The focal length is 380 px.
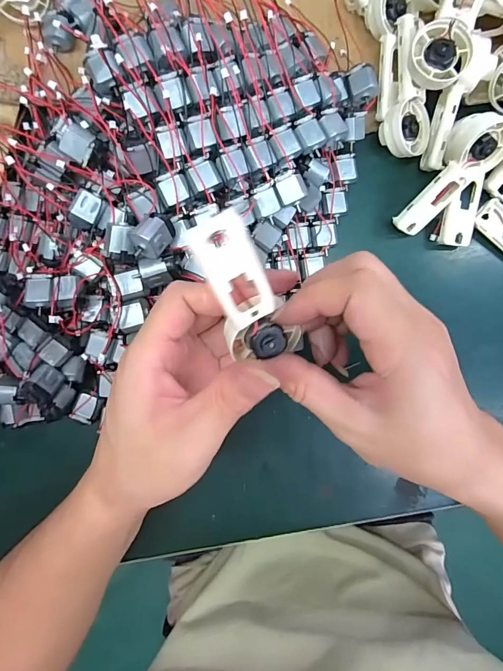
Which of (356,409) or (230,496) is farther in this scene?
(230,496)

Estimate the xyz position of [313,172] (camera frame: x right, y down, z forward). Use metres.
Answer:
(0.044, -0.116, 0.256)

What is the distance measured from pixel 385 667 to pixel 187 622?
0.571ft

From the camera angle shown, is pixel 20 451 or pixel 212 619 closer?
pixel 20 451

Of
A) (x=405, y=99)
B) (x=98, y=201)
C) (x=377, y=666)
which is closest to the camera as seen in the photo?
(x=98, y=201)

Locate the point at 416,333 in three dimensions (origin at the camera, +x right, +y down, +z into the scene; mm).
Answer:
(73, -2, 168)

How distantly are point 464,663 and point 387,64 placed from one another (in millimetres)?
416

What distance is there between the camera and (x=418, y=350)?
16.4 centimetres

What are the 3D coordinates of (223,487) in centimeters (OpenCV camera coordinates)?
(-2.0, 11.0, 30.9)

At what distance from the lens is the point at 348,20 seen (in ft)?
0.86

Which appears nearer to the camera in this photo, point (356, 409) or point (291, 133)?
point (356, 409)

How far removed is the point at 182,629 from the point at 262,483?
0.524ft

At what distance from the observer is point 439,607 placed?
360mm

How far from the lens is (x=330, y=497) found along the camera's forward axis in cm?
31.2

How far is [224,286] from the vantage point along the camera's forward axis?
16.7cm

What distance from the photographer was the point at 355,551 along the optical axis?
39.4 cm

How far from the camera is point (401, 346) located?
16.1cm

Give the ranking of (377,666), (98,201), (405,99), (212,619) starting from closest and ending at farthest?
1. (98,201)
2. (405,99)
3. (377,666)
4. (212,619)

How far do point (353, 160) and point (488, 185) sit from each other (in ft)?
0.34

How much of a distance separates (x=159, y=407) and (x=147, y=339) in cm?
3.2

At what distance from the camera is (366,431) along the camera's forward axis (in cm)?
18.4

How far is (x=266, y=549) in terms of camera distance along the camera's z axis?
1.319 ft

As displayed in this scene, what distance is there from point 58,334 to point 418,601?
0.37 meters
